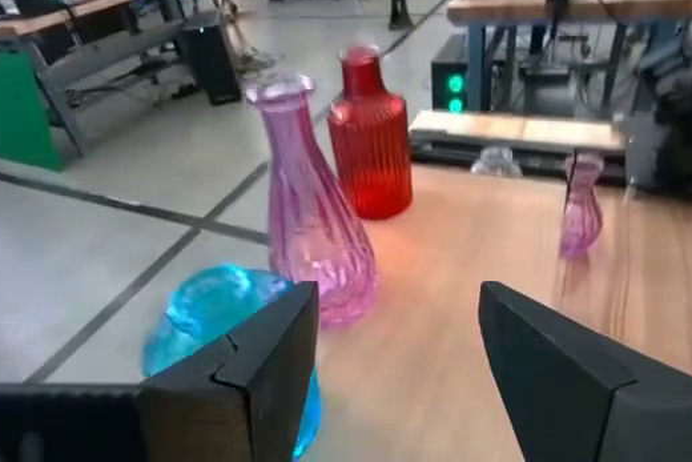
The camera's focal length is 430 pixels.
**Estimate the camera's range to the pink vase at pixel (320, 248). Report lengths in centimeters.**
25.2 cm

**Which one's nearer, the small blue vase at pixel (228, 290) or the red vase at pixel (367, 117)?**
The small blue vase

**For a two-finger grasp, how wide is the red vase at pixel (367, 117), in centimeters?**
5.7 cm

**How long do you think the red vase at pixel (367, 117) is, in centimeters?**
12.8 cm

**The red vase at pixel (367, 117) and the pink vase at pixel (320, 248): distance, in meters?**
0.107 m

